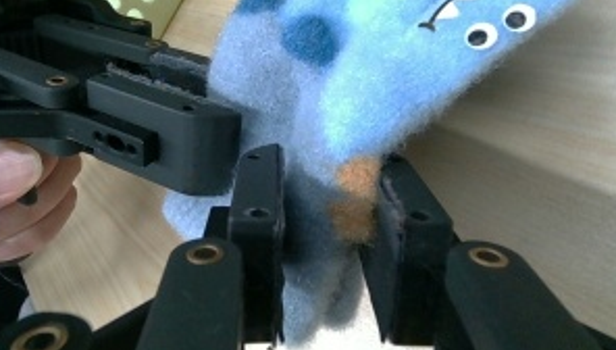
1. What's the z-distance of point (471, 142) from the camera?
A) 0.138 m
B) 0.087 m
C) 0.217 m
D) 0.342 m
A)
2. From this vantage point, how far off is point (148, 157)?
A) 0.215 m
B) 0.409 m
C) 0.777 m
D) 0.113 m
D)
3. Point (460, 263) is how far from the camera?
A) 0.031 m
B) 0.068 m
B)
4. distance camera point (369, 23)
A) 0.030 m
B) 0.090 m
C) 0.052 m
D) 0.017 m
B)
5. What depth would a depth sensor at the camera report for point (26, 28)?
A) 0.149 m
B) 0.335 m
C) 0.502 m
D) 0.224 m
A)
